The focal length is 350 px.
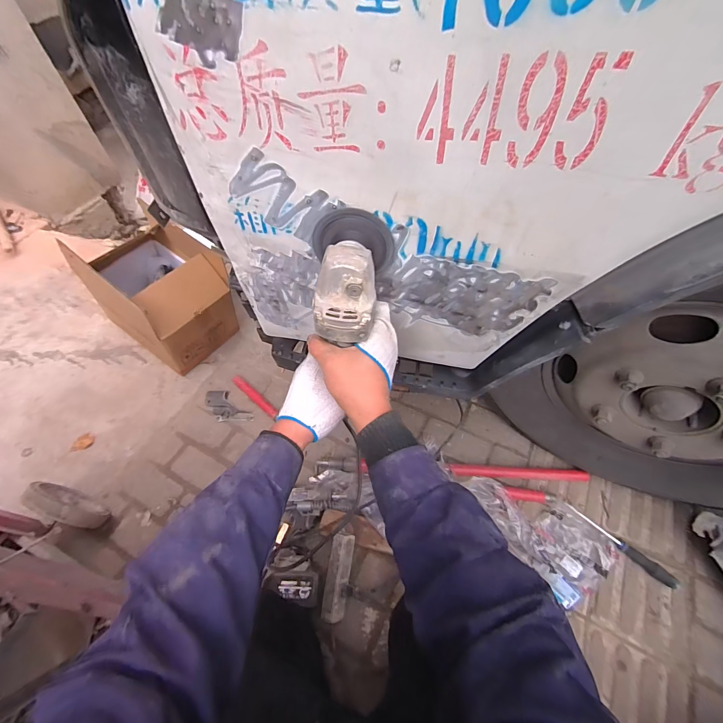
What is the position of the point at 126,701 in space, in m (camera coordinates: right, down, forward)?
(-0.161, 0.234, 0.242)

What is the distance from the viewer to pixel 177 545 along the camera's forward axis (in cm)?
33.8

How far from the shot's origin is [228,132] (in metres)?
0.336

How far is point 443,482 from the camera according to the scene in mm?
371

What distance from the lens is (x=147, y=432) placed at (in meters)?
1.054

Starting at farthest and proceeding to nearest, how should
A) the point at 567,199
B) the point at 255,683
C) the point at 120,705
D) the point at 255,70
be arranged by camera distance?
1. the point at 255,683
2. the point at 567,199
3. the point at 255,70
4. the point at 120,705

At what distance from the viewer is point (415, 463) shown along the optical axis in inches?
14.66

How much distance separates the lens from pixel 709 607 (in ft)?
2.493

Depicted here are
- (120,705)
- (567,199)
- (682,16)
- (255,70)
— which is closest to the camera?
(682,16)

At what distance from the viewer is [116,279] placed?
1072 millimetres

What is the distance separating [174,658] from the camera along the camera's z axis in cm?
27.3

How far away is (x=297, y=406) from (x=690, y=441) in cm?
73.5

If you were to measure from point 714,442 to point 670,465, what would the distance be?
0.191 m

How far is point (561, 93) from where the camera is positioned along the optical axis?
0.258m

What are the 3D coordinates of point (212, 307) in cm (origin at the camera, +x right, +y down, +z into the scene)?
(-44.5, -16.1, 105.4)

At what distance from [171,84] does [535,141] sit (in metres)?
0.321

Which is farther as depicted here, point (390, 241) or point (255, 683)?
point (255, 683)

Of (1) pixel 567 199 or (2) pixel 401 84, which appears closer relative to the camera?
(2) pixel 401 84

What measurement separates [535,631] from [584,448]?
28.53 inches

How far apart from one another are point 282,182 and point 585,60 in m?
0.266

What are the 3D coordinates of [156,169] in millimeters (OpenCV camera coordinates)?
(-242, -226, 415)

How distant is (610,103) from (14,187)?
1.782 metres

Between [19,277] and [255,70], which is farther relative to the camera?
[19,277]
